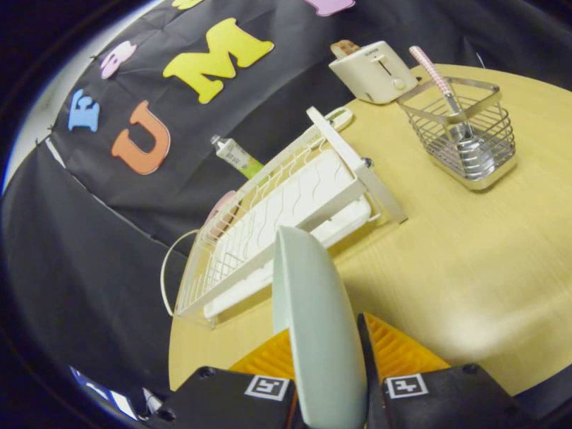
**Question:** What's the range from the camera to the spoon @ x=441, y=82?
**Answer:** 0.150 m

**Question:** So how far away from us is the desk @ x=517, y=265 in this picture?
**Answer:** 0.100 m

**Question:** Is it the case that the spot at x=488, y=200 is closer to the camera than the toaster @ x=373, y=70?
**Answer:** yep

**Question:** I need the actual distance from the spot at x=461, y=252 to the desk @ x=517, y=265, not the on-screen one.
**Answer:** 0.056 m

